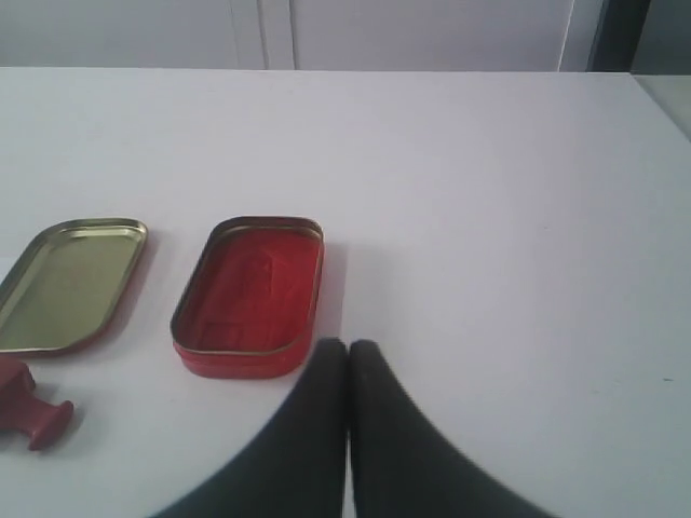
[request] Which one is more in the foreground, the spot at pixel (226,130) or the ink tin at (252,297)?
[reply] ink tin at (252,297)
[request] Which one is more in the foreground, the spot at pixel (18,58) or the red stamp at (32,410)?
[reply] red stamp at (32,410)
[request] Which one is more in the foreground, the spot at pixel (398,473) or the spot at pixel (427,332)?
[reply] spot at pixel (398,473)
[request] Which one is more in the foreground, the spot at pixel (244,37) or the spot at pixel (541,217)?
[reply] spot at pixel (541,217)
